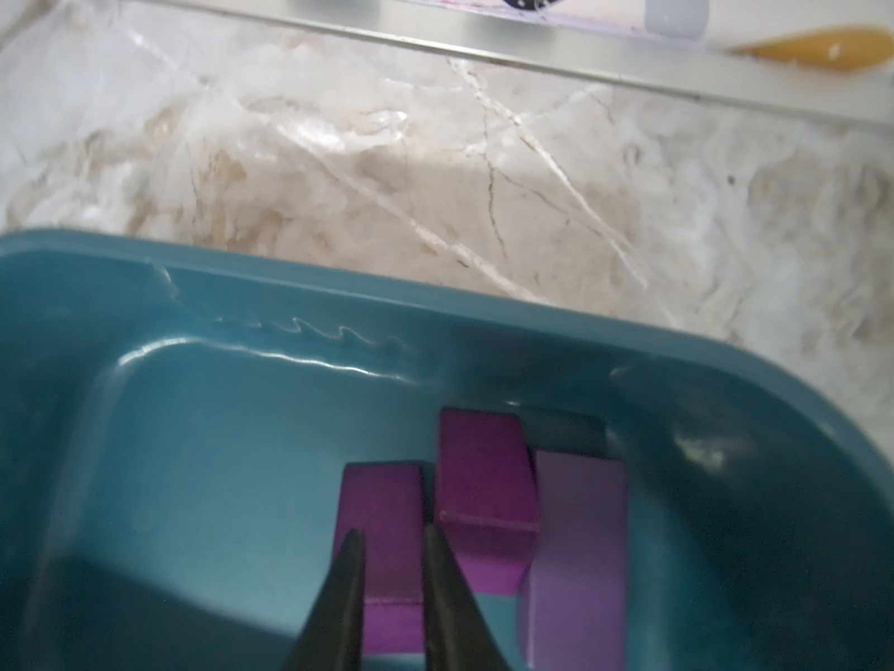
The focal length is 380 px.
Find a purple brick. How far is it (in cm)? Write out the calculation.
Position in the image: (571, 599)
Edges: (532, 561), (626, 562)
Apparent size = √((626 − 532)² + (562 − 561)²) = 94 px
True size ≈ 2.8 cm
Distance from the camera = focal length × true size / apparent size = 380 × 2.8 / 94 = 11.3 cm
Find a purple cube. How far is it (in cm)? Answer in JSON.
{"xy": [381, 506], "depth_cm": 12.7}
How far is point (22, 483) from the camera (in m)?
0.13
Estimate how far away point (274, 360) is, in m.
0.15
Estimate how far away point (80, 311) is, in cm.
12.4
